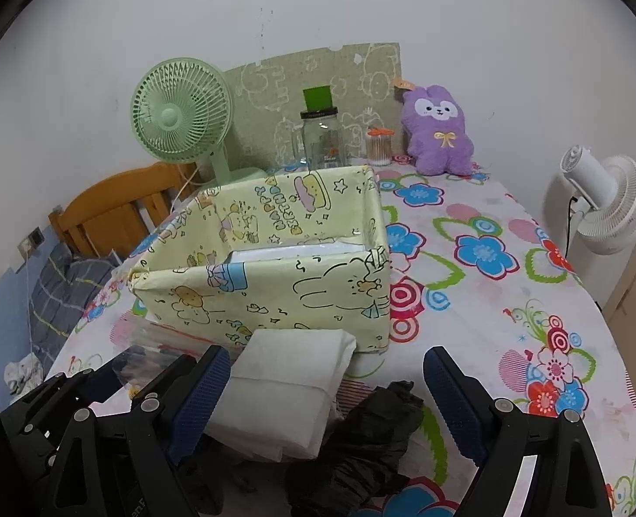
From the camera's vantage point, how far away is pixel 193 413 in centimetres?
7.2

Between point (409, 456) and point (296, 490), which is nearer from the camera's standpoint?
point (296, 490)

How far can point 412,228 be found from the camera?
0.33 m

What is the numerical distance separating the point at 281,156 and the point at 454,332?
579 mm

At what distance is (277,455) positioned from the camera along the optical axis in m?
0.11

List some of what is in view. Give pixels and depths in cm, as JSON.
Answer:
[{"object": "crumpled bag", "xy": [364, 440], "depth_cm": 12.1}]

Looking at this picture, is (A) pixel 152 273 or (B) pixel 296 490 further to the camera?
(A) pixel 152 273

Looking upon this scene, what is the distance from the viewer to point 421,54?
1.425 feet

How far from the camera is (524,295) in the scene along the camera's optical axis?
0.21 meters

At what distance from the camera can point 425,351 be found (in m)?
0.19

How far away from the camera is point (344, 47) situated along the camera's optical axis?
45.5cm

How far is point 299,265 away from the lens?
146mm

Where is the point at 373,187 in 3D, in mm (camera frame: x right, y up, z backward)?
(44, 57, -209)

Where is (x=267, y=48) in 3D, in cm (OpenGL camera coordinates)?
(-11.8, 48.2, -47.0)

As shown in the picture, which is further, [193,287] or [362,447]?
[193,287]

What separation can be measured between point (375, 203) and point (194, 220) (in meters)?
0.19

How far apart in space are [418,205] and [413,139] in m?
0.19

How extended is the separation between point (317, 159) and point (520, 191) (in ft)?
1.86
